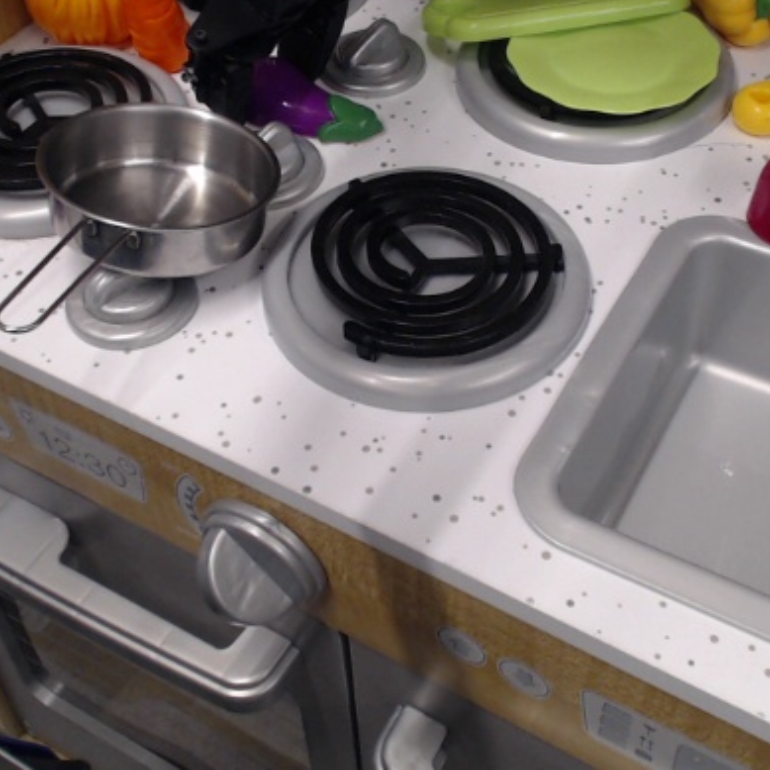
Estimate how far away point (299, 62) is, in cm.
60.3
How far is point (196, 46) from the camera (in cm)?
51.4
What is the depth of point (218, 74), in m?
0.54
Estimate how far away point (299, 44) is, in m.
0.59
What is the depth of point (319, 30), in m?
0.58
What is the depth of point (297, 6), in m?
0.54
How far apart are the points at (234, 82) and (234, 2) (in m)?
0.03
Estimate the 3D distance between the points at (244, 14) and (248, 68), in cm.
2.3
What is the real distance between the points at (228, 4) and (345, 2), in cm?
6.3
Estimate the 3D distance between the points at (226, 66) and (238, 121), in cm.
4.5
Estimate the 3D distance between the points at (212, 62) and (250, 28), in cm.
2.4
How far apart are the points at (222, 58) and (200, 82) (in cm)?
1.4
